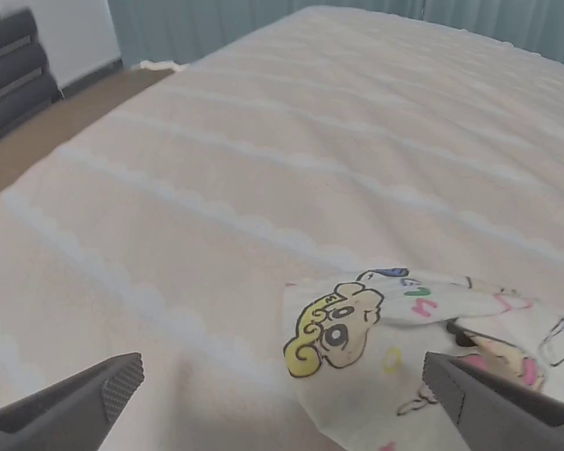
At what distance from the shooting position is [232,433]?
0.369 feet

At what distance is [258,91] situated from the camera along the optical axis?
0.34 meters

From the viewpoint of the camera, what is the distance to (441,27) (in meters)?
0.65

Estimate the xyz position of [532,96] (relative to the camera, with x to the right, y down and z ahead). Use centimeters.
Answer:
(39.3, -19.6, 35.5)

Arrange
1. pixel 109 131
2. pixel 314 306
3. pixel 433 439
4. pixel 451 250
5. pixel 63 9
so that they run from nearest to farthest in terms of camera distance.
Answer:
pixel 433 439
pixel 314 306
pixel 451 250
pixel 109 131
pixel 63 9

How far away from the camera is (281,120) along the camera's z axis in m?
0.28

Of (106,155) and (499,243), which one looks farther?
(106,155)

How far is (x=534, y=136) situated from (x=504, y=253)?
213mm

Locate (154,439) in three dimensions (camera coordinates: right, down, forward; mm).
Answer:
(-55, 94, 109)

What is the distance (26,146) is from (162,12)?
970mm

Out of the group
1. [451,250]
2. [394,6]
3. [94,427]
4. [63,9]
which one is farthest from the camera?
[63,9]

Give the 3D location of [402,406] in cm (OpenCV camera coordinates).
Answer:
(4.8, 7.3, 10.5)

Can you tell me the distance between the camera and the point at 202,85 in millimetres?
357

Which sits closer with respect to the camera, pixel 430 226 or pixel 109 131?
pixel 430 226

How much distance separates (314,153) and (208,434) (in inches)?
8.16

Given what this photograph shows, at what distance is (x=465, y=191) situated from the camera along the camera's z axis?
209 mm

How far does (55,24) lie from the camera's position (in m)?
1.12

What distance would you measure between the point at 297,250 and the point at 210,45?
1.57m

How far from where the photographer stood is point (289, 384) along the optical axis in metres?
0.13

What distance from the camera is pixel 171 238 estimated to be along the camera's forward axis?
0.611ft

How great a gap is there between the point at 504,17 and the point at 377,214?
1.18m

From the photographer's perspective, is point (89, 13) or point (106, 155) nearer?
point (106, 155)

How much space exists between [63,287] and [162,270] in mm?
67
